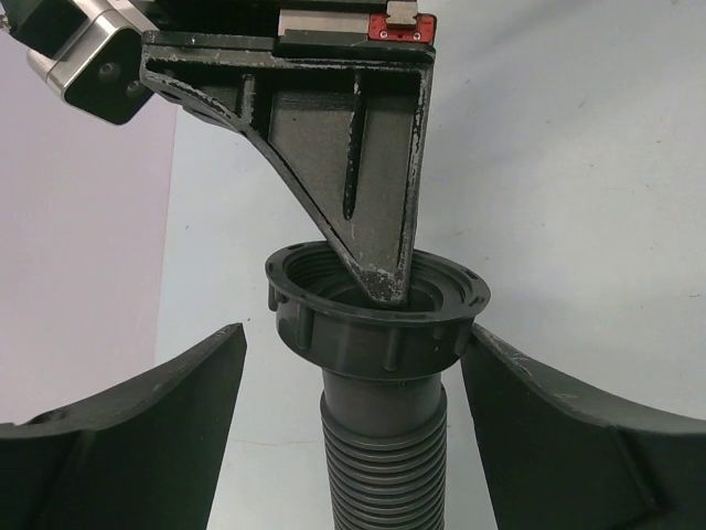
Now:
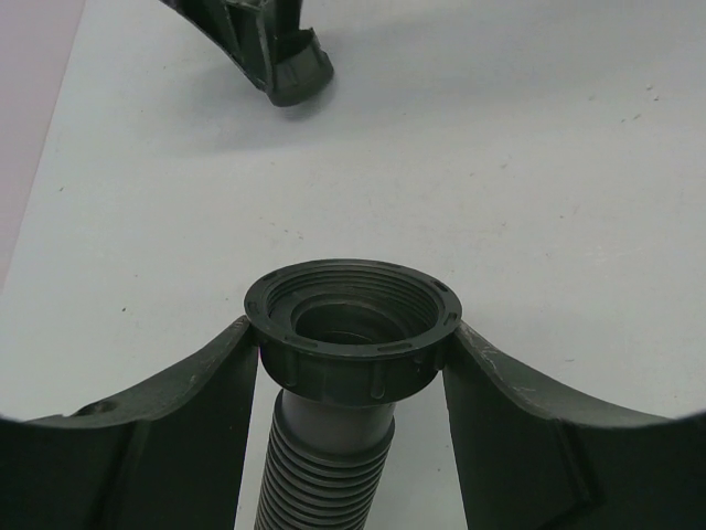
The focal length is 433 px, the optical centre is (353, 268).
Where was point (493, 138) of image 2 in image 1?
[562, 70]
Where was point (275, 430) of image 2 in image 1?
moved
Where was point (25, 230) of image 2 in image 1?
[165, 255]
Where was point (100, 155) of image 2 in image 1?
[210, 179]
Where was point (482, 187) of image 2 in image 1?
[557, 124]
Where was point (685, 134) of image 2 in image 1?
out of view
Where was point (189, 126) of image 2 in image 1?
hidden
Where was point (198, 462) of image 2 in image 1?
on the gripper
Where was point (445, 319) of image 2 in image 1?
on the gripper
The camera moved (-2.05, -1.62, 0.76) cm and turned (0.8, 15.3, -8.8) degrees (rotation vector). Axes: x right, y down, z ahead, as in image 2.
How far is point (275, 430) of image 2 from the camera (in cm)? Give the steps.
In image 1: it moved, so can't triangulate
Estimated depth ~ 14.3 cm
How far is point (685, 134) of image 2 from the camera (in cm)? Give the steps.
In image 1: out of view, so can't triangulate
Estimated depth ~ 23.3 cm
